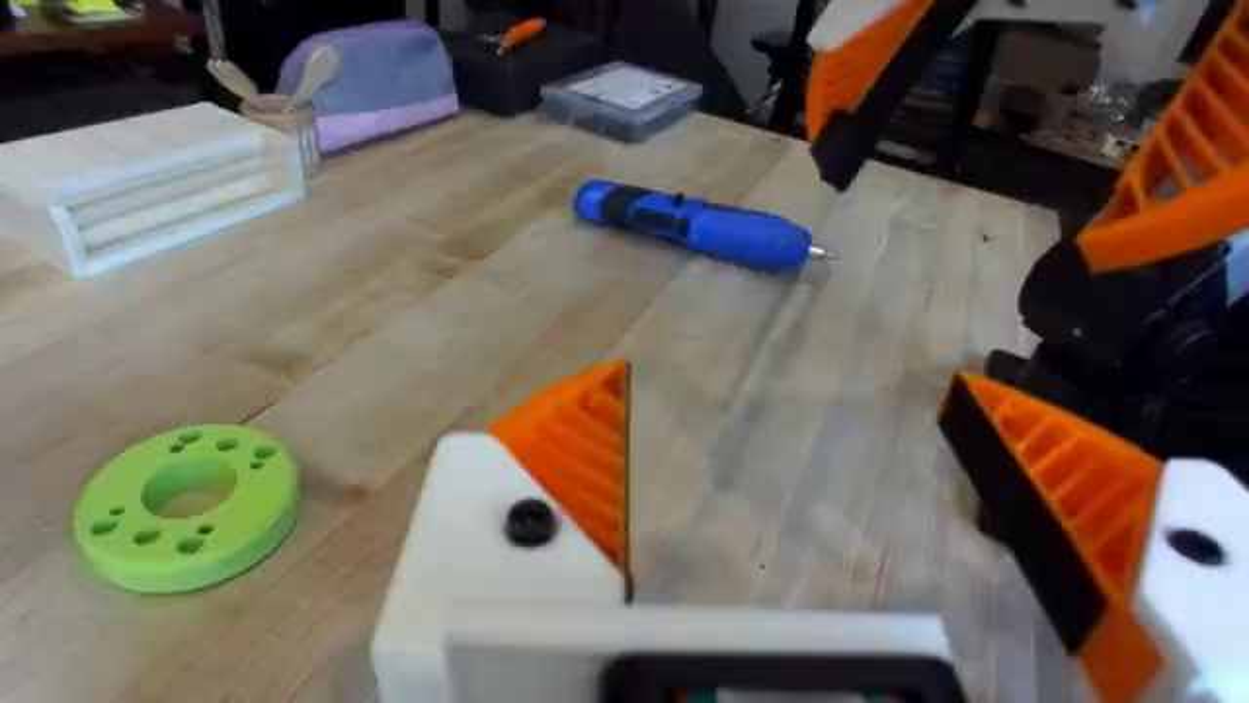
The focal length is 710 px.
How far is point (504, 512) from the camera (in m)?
0.112
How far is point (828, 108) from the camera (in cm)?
25.7
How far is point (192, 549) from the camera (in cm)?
30.6
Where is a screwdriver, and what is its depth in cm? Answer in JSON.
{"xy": [693, 219], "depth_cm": 59.8}
